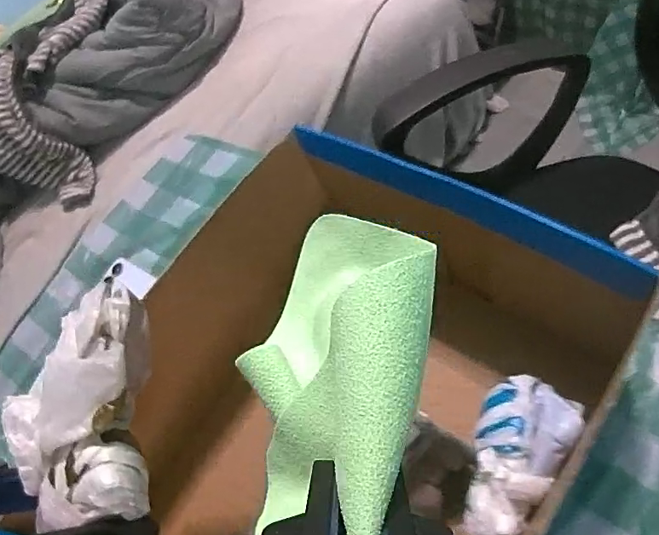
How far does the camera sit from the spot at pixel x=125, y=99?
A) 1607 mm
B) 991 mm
B)
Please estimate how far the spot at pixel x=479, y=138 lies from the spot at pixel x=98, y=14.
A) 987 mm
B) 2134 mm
A)
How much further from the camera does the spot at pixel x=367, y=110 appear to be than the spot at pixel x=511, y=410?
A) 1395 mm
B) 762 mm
B)
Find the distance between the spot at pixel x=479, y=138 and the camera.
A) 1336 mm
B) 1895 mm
A)
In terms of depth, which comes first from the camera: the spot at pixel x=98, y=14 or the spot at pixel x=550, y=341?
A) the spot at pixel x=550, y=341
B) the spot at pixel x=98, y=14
A)
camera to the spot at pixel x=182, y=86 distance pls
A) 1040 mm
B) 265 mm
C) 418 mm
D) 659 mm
A)
